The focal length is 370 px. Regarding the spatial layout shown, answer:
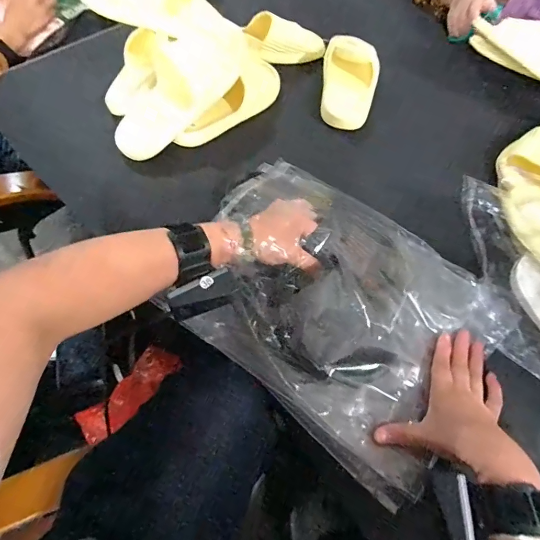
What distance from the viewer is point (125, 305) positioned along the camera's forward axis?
364 mm

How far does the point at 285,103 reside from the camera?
65.9 centimetres

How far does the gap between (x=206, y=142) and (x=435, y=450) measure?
0.530 m

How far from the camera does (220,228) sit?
39.4 centimetres

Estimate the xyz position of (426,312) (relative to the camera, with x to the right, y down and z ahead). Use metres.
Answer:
(0.199, 0.054, 0.469)

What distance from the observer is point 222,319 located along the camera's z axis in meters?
0.425

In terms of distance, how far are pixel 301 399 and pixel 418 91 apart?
0.640 m

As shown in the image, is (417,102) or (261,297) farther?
(417,102)

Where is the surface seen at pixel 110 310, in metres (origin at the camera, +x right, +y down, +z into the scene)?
(-0.153, 0.039, 0.354)

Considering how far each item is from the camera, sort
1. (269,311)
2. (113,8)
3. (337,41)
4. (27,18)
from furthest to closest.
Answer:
1. (27,18)
2. (337,41)
3. (113,8)
4. (269,311)

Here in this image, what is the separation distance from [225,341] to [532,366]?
36.0 cm

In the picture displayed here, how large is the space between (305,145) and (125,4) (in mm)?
348

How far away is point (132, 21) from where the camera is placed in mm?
567

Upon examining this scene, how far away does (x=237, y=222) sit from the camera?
0.403 metres

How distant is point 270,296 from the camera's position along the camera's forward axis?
42.2 cm

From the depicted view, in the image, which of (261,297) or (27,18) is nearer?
(261,297)

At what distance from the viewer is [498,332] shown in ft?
1.498

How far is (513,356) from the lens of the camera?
0.440 m

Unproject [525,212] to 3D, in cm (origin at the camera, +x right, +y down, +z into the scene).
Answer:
(30.3, -6.9, 43.7)

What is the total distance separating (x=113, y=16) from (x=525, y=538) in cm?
78.6

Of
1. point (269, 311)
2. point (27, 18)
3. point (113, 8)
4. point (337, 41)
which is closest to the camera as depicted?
point (269, 311)

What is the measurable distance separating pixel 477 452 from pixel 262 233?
0.993 ft

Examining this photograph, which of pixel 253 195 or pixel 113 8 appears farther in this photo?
pixel 113 8
